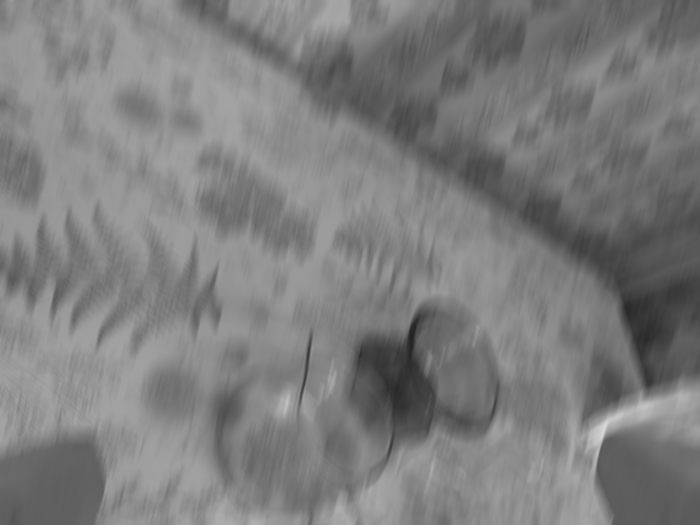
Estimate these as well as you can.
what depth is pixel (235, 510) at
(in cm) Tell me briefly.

Depth: 31.8 cm.

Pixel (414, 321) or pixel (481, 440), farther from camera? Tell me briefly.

Probably pixel (481, 440).

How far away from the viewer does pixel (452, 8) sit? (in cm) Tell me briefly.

Looks like 54.5 cm.

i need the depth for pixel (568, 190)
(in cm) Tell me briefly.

Approximately 77.8 cm.

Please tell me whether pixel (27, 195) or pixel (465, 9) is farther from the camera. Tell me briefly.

Pixel (465, 9) is the farther one.

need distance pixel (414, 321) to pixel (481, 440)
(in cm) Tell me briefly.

roughly 19.6 cm

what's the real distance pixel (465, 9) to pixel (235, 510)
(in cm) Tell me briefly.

Best guess: 53.0 cm.

